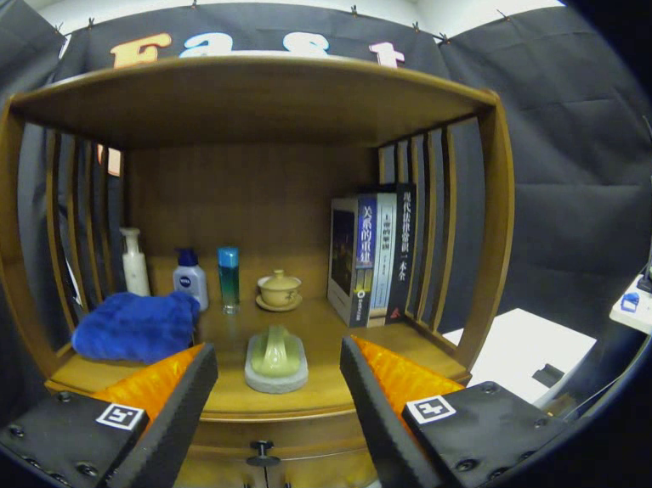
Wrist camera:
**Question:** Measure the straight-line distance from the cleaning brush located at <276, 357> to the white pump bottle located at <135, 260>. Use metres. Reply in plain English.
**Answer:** That's roughly 0.332 m.

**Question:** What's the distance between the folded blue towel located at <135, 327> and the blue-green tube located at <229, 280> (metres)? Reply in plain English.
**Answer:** Looks like 0.206 m.

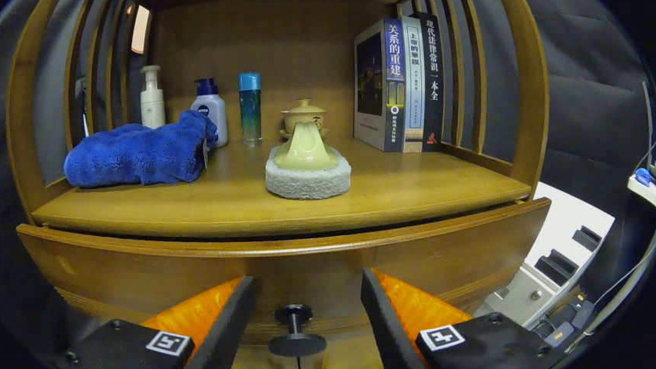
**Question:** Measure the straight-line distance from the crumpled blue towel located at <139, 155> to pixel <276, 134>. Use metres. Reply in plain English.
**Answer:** That's roughly 0.319 m.

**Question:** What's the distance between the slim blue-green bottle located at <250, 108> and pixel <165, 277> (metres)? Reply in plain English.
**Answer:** Looks like 0.339 m.

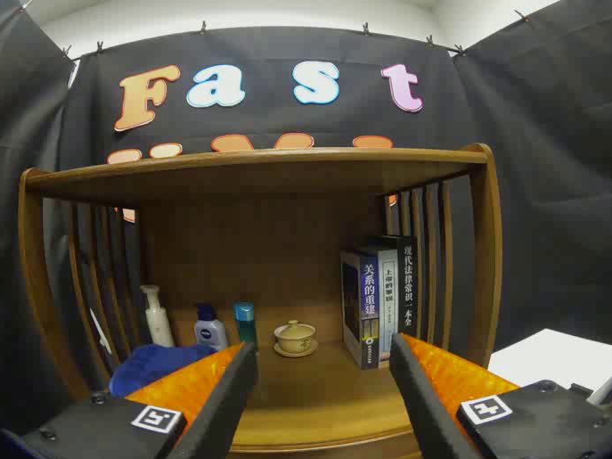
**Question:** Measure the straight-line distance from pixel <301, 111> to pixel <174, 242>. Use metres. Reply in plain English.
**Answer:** That's roughly 0.758 m.

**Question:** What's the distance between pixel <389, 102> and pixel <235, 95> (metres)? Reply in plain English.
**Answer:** Looks like 0.637 m.

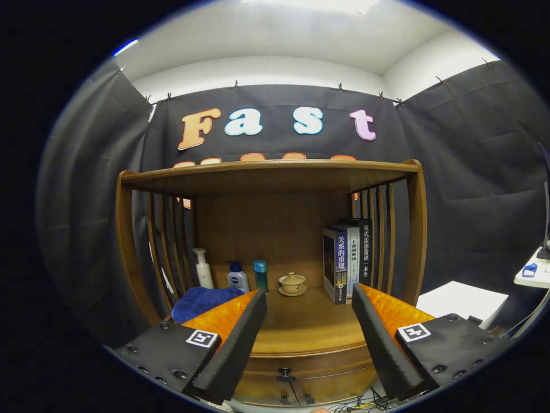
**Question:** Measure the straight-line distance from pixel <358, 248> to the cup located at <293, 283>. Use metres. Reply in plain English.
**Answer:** That's roughly 0.223 m.

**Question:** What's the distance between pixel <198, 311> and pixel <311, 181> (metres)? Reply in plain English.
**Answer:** Looks like 0.423 m.

